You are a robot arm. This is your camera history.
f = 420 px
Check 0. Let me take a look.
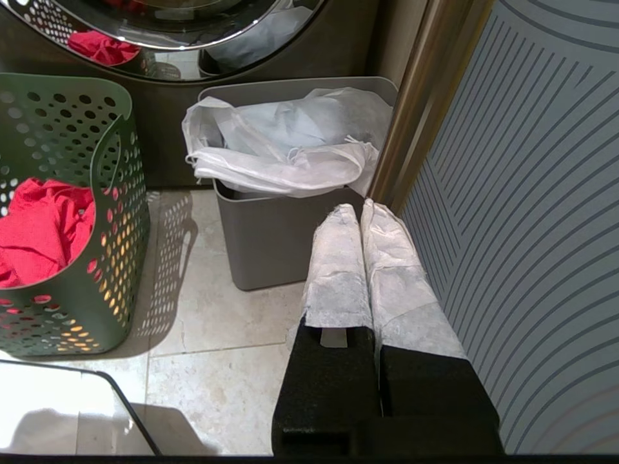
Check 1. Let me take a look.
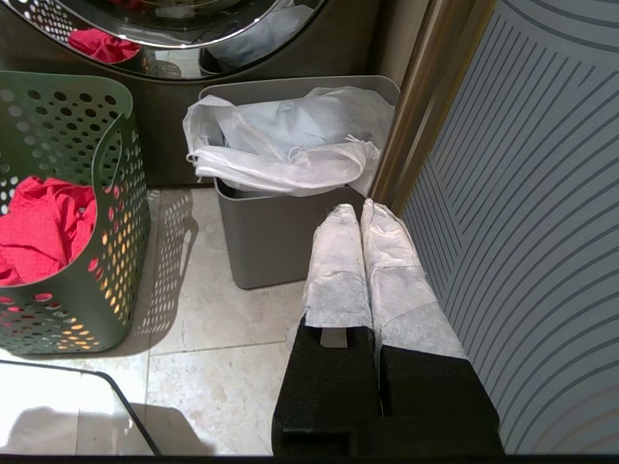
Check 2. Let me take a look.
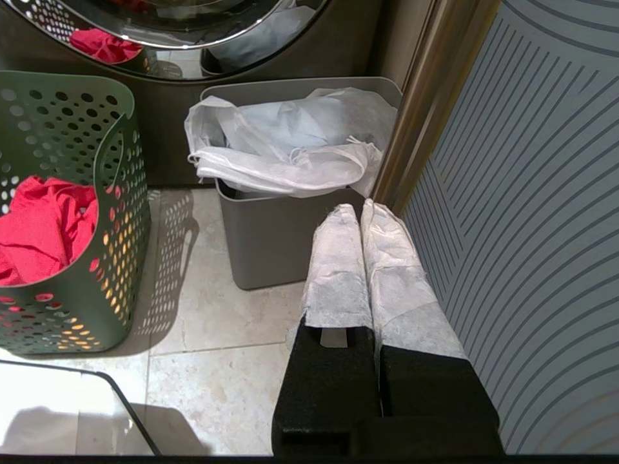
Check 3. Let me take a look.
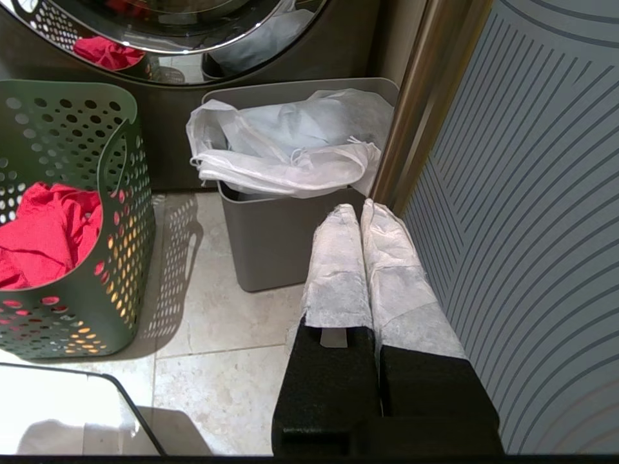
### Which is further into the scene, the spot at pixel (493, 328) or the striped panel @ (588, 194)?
The spot at pixel (493, 328).

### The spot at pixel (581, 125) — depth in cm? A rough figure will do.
Somewhere near 25 centimetres.

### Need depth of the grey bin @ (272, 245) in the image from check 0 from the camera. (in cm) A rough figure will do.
It's 70 centimetres away.

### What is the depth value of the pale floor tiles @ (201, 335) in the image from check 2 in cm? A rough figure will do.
The depth is 76 centimetres.

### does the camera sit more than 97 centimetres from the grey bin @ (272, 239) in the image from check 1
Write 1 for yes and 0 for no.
0

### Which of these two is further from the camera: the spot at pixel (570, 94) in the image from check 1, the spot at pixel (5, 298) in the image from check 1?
It would be the spot at pixel (5, 298) in the image from check 1.

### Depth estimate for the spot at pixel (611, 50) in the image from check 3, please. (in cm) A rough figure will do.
23 centimetres or so.

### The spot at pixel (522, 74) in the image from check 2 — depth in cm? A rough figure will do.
It's roughly 30 centimetres from the lens.

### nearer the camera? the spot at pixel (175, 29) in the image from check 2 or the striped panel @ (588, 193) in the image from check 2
The closer one is the striped panel @ (588, 193) in the image from check 2.

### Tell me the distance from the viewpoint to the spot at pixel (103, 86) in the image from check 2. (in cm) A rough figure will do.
Somewhere near 68 centimetres.

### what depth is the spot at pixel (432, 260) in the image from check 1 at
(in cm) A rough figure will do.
About 45 centimetres.

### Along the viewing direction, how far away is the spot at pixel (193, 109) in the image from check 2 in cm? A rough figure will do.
Around 61 centimetres.

